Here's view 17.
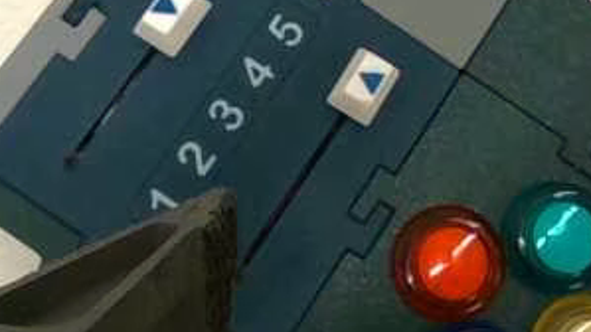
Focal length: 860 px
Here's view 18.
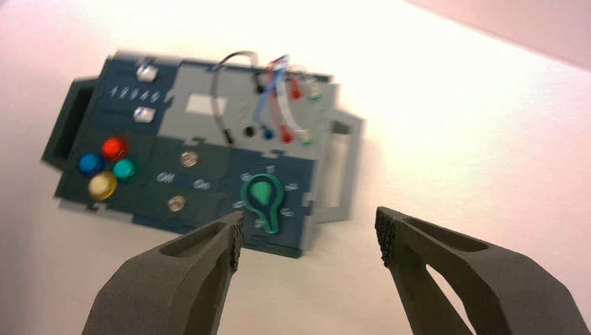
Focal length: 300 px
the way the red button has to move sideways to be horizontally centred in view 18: right.
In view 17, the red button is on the right.
